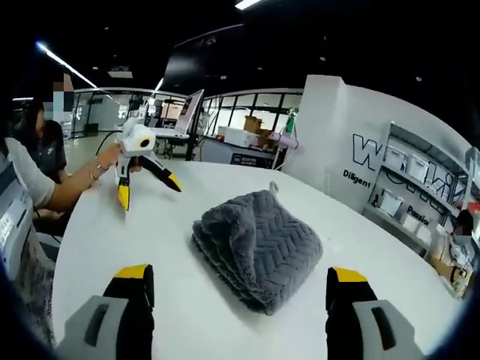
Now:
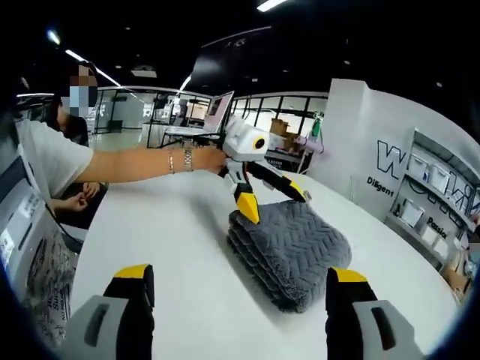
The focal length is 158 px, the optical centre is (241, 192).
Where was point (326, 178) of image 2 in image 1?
[302, 173]
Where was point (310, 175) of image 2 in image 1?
[285, 170]
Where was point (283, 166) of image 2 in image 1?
[257, 163]
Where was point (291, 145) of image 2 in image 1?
[265, 141]
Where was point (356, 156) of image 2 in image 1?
[331, 150]
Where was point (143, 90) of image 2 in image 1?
[119, 91]
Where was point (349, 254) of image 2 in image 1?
[320, 249]
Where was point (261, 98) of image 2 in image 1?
[235, 96]
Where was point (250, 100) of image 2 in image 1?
[225, 99]
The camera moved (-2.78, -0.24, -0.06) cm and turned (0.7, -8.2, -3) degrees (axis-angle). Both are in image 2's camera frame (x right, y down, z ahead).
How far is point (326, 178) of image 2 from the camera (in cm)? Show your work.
In image 1: (302, 173)
Lens distortion: too large to triangulate
Depth by eye ≈ 235.2 cm
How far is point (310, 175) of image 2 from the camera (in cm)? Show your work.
In image 1: (285, 170)
Lens distortion: too large to triangulate
Depth by eye ≈ 259.4 cm
